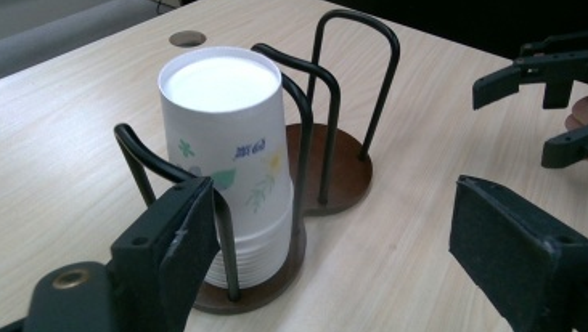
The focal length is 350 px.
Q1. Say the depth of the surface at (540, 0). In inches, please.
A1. It's 20.1 inches away.

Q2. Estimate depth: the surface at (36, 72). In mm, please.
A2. 401 millimeters or so.

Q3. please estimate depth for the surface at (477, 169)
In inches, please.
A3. Roughly 13.2 inches from the viewpoint.

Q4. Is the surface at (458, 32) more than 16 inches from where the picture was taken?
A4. Yes.

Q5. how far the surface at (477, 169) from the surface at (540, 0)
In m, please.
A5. Straight line: 0.355 meters.

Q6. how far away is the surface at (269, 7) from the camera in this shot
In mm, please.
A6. Somewhere near 562 millimeters.

